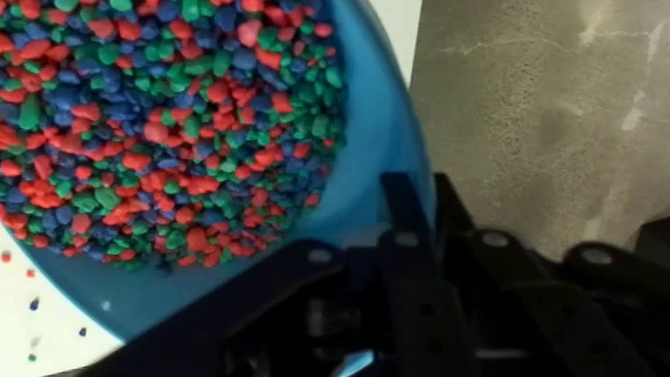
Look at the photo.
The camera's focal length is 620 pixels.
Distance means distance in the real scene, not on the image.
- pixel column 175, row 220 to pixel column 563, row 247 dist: 207 centimeters
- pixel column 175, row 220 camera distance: 21 centimeters
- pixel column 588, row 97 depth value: 176 centimeters
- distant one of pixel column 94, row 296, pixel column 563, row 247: Pixel column 563, row 247
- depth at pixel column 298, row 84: 18 centimeters
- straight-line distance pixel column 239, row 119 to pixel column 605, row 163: 197 centimeters
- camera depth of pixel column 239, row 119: 19 centimeters
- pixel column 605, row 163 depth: 196 centimeters
